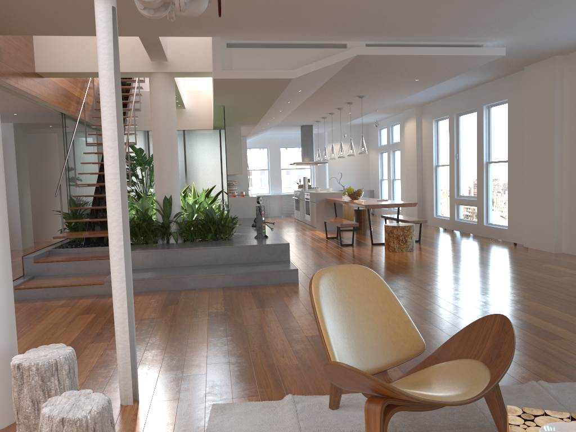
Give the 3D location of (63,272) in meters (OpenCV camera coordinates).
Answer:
(-2.60, 0.66, 5.78)

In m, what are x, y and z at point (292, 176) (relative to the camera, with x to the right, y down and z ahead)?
(0.13, -1.23, 15.72)

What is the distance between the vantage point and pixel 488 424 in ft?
7.47

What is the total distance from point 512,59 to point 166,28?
4.73 metres

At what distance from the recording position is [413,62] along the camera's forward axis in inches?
239

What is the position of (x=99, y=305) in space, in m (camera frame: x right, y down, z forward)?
(-1.82, 0.87, 4.82)

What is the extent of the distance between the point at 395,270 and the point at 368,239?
299cm

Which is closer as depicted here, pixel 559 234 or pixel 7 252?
pixel 7 252

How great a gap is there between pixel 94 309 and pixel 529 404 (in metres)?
3.72

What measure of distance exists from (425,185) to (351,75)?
17.5 ft

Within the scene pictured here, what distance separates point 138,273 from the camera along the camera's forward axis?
562 centimetres

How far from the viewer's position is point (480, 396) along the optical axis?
5.97 ft

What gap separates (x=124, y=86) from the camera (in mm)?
9843

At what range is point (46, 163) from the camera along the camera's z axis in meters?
10.5

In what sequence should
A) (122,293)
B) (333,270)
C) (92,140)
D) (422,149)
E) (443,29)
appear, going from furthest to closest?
(422,149) → (92,140) → (443,29) → (122,293) → (333,270)

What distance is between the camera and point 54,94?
6891mm

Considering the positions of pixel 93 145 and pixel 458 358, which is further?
pixel 93 145

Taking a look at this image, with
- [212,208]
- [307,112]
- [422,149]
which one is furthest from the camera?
[422,149]

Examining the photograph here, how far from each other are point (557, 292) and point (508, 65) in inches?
155

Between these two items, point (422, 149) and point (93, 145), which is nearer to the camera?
point (93, 145)

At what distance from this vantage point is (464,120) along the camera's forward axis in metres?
9.67

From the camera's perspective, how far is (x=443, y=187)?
10.7 m

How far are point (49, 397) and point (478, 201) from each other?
8392mm
